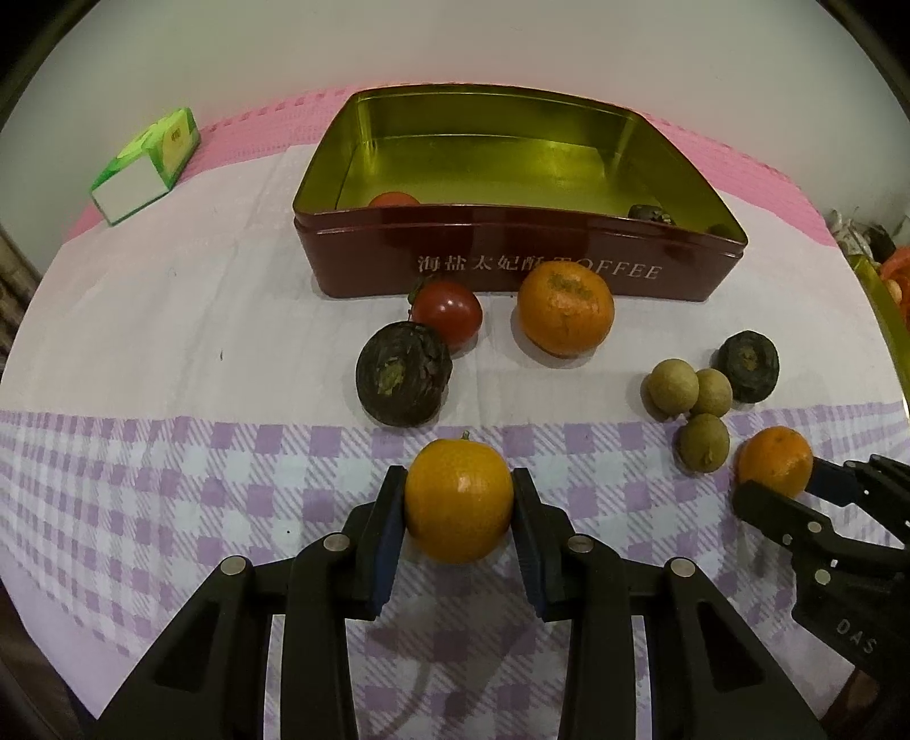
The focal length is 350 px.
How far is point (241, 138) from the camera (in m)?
0.256
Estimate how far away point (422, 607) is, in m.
0.106
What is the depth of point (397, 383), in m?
0.119
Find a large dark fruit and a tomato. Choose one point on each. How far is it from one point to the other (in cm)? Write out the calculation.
Large dark fruit: pixel (405, 363), depth ≈ 11.9 cm
Tomato: pixel (447, 307), depth ≈ 13.2 cm
Difference across the image ≈ 2.6 cm
Depth difference = 13.2 - 11.9 = 1.3 cm
Total distance = √(difference across the image² + depth difference²) = √(2.6² + 1.3²) = 2.9 cm
